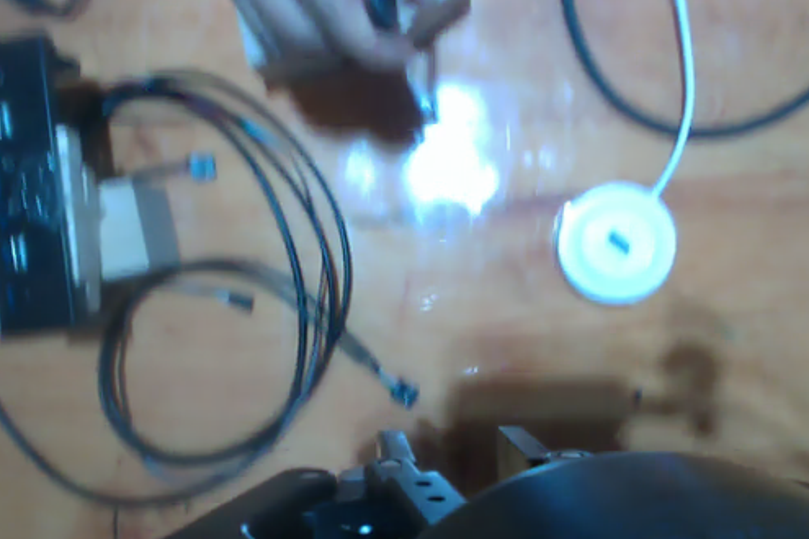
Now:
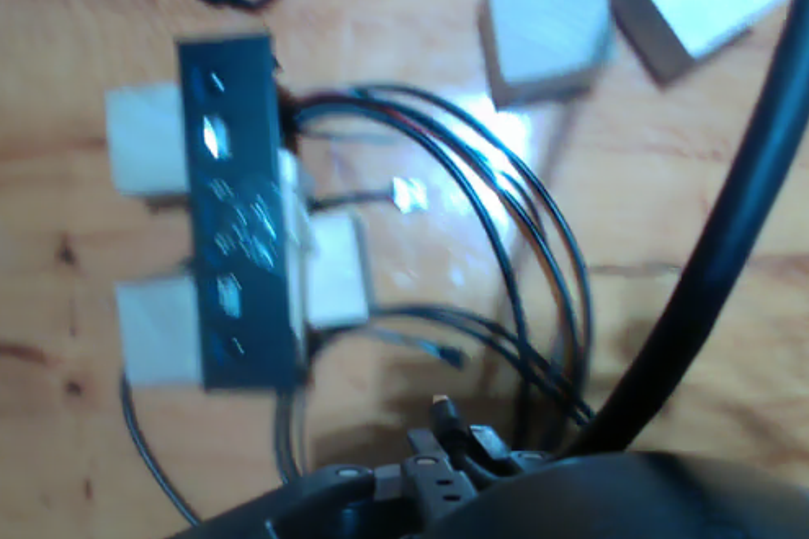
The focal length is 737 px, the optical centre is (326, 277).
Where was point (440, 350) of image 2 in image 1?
[230, 297]
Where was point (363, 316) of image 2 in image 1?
[147, 266]
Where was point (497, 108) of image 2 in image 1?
[268, 88]
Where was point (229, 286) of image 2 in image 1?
[20, 245]
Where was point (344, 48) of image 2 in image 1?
[142, 45]
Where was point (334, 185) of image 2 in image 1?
[139, 160]
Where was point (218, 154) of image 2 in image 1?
[4, 135]
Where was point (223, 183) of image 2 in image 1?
[9, 158]
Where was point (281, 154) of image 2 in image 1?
[58, 131]
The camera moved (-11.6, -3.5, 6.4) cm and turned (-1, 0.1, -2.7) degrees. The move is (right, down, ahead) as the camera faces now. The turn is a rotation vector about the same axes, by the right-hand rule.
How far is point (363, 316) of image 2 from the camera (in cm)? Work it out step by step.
Same point in image 1: (147, 266)
Lens distortion: small
Without the rotation = (147, 266) rotated by (1, -0.1, 2.7) degrees = (147, 245)
Disparity in x = 147 − 363 = -216 px
Pixels from centre = 147 − 326 = -179 px
Depth = (focal length × move right − pixels from centre × move ahead) / disparity = (737 × (-11.6) − (-179) × 6.4) / (-216) = (-8549.2 − (-1145.6)) / (-216) = -7403.6 / (-216) = 34.3 cm
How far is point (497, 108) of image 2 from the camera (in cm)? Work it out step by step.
Same point in image 1: (268, 88)
Lens distortion: small
Without the rotation = (268, 88) rotated by (1, -0.1, 2.7) degrees = (276, 72)
Disparity in x = 276 − 497 = -221 px
Pixels from centre = 276 − 326 = -50 px
Depth = (focal length × move right − pixels from centre × move ahead) / disparity = (737 × (-11.6) − (-50) × 6.4) / (-221) = (-8549.2 − (-320)) / (-221) = -8229.2 / (-221) = 37.2 cm
